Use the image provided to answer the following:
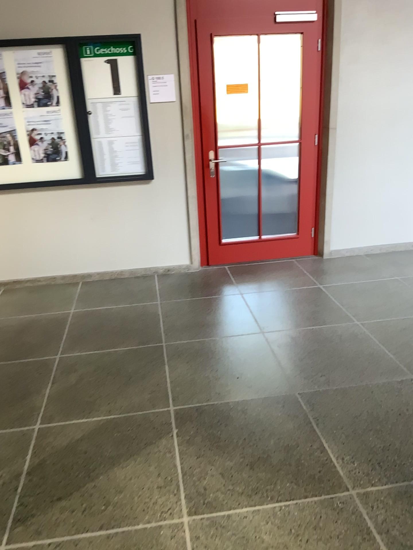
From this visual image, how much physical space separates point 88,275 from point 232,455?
260cm

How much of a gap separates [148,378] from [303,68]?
2.94 m

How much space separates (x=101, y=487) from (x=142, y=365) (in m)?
0.95

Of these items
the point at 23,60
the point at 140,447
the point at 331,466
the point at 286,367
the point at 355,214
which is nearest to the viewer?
the point at 331,466

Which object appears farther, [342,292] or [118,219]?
[118,219]

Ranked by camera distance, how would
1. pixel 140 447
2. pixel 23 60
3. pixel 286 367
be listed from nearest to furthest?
pixel 140 447
pixel 286 367
pixel 23 60

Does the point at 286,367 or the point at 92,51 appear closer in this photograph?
the point at 286,367

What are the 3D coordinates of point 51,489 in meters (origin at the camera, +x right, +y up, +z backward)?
(-0.66, -0.91, -1.94)

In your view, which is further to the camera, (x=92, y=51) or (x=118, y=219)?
(x=118, y=219)

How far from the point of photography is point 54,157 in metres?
3.84

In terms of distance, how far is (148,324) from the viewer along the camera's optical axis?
3.35m

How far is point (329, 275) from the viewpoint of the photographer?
4.08 meters

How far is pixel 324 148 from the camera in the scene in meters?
4.20

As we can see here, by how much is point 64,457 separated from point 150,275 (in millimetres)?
2284

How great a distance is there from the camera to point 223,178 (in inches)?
165

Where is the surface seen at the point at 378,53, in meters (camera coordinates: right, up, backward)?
(1.47, 1.89, -3.96)

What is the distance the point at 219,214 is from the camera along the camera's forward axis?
4.29m

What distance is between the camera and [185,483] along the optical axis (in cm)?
194

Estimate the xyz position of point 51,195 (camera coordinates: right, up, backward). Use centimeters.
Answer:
(-133, 67, -394)

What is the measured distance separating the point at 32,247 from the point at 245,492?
3.00 meters

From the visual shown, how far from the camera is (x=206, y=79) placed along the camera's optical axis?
3.85 m

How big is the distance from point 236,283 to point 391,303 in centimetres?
126

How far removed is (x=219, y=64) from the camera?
3834 mm
